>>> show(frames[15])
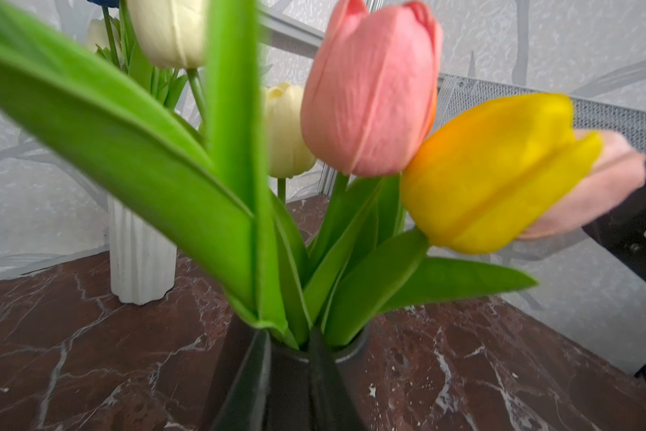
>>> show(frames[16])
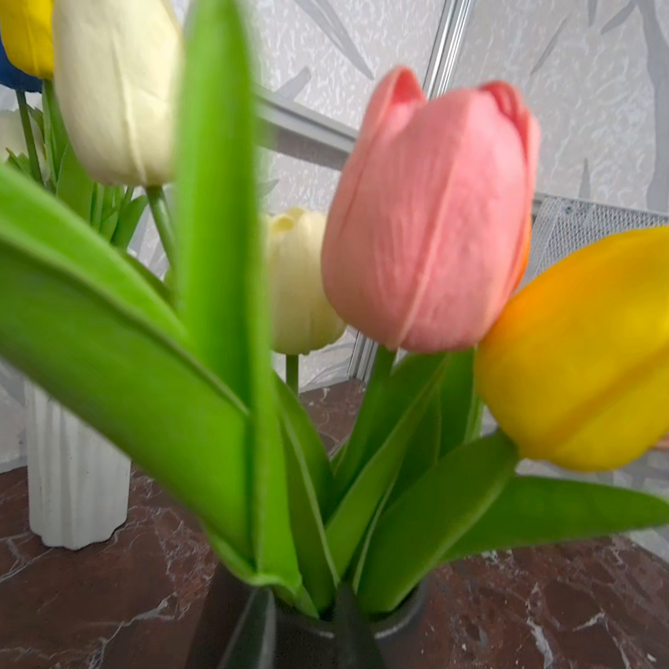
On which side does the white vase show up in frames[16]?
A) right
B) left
B
